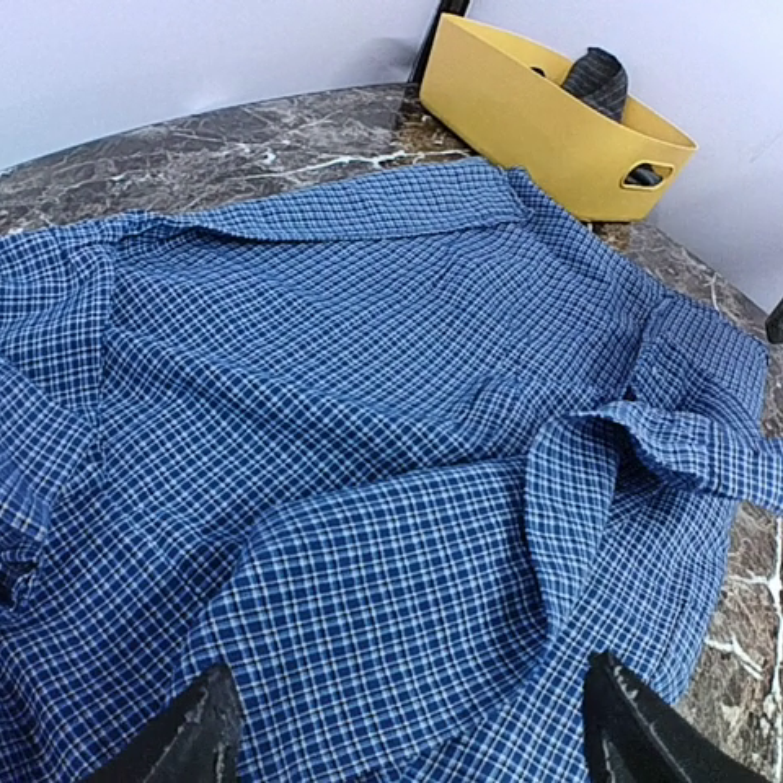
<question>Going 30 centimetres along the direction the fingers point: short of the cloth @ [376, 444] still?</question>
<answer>No.</answer>
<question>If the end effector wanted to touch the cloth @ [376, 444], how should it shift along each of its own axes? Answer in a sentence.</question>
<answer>It's 1.4 centimetres to the left, 3.0 centimetres down and 14.8 centimetres forward in the gripper's frame.</answer>
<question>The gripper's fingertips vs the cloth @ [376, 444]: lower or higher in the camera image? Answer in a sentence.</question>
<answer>In the camera image, the gripper's fingertips appear lower than the cloth @ [376, 444].</answer>
